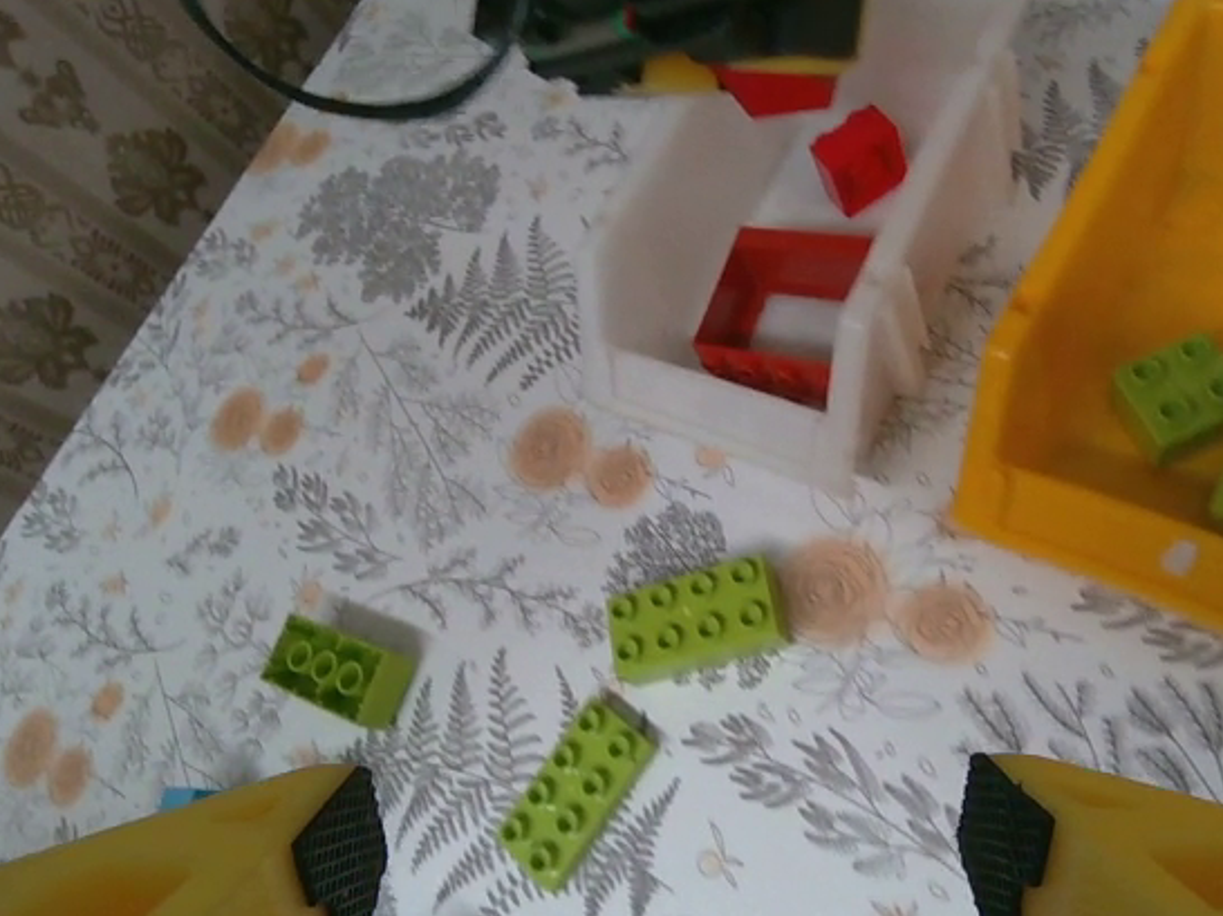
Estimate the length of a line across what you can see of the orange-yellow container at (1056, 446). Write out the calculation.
True span ≈ 17.6 cm
Opposite edges: (1161, 27), (1161, 603)
Span in the image = 603 - 27 = 576 px
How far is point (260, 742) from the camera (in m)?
0.400
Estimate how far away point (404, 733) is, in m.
0.370
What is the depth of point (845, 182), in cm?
36.3
